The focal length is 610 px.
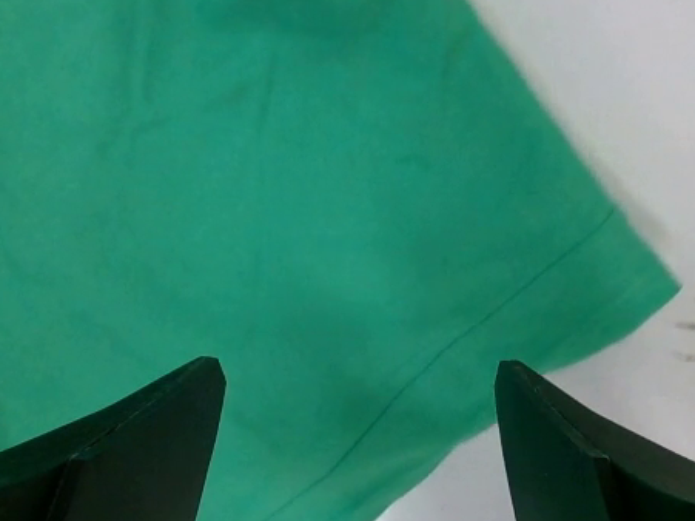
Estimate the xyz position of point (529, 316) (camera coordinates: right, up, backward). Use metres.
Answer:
(0.070, -0.022, -0.230)

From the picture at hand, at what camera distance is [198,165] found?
224 mm

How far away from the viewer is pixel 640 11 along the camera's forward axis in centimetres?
20.8

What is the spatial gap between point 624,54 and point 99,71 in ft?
0.606

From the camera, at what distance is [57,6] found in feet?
0.706

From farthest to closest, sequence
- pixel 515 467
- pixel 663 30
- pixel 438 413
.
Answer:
pixel 438 413 → pixel 663 30 → pixel 515 467

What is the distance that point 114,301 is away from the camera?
238mm

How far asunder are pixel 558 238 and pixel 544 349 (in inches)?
1.73

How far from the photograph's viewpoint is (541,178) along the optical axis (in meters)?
0.219

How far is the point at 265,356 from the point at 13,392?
0.344 feet

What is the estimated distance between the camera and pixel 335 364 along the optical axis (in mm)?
240

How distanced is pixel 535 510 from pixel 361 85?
6.07 inches

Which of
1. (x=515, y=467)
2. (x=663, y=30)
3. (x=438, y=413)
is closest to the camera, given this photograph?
(x=515, y=467)

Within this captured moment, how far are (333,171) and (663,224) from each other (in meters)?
0.127

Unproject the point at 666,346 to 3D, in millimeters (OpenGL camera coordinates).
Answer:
(130, -35, -236)

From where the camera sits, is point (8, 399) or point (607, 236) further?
point (8, 399)

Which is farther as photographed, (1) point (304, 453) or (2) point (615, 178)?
(1) point (304, 453)

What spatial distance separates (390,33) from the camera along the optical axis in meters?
0.210

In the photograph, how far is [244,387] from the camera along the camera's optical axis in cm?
24.5

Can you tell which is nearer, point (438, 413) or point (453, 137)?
point (453, 137)

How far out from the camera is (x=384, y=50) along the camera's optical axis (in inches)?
8.33

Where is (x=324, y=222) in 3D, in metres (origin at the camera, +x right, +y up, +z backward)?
(-0.008, 0.014, -0.227)

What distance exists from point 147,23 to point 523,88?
13.2cm
